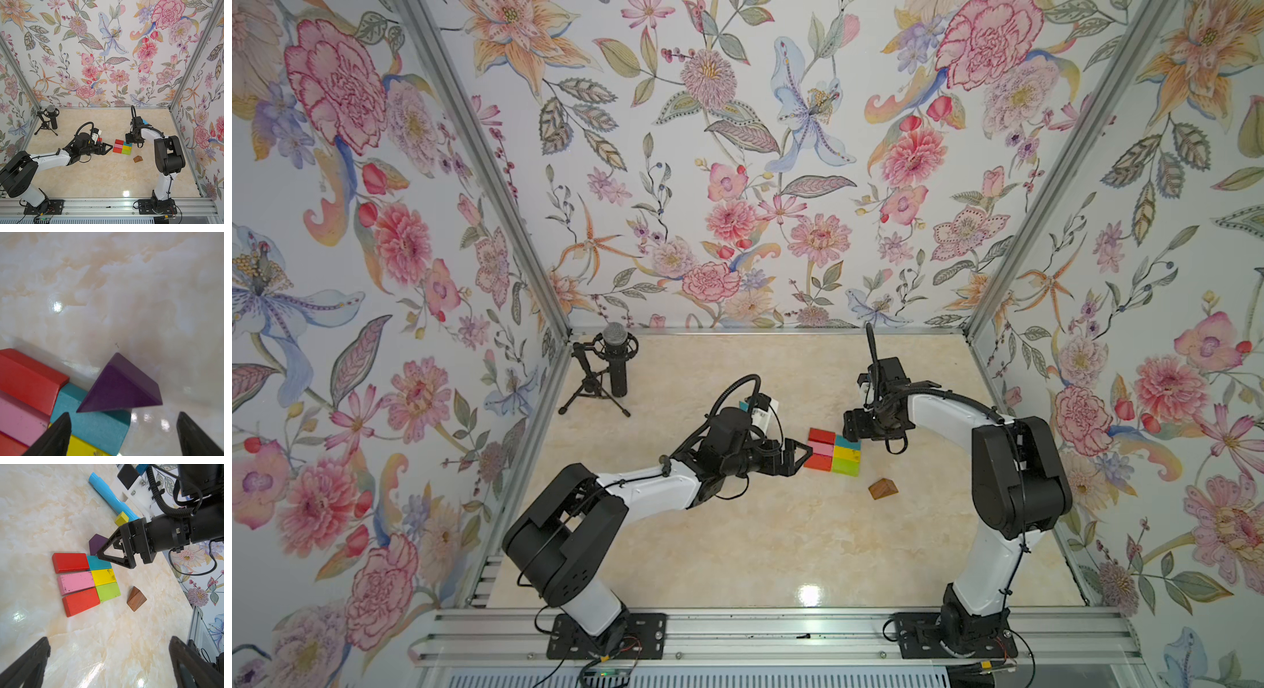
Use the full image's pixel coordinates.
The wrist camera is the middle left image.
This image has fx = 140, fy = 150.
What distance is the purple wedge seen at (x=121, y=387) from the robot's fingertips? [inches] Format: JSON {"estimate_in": 1.0}
